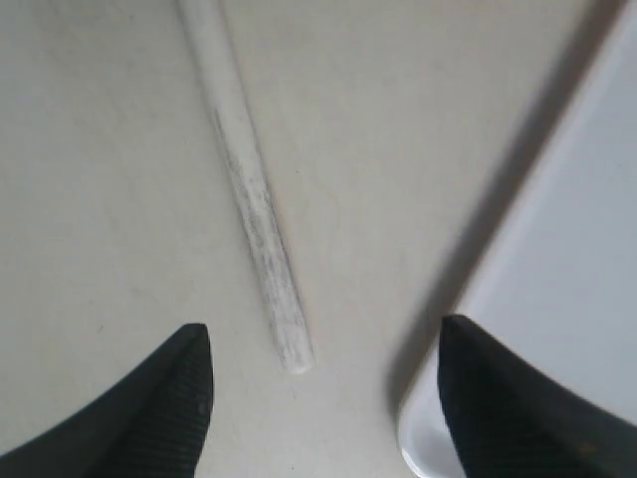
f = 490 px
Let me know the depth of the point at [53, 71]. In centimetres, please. 17.5 centimetres.
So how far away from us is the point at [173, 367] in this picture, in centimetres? 9.4 centimetres.
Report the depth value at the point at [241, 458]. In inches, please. 8.4 inches.
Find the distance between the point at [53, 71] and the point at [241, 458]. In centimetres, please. 17.2 centimetres.
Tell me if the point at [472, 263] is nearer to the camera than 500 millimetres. Yes.
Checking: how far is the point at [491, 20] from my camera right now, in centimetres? 20.5 centimetres.
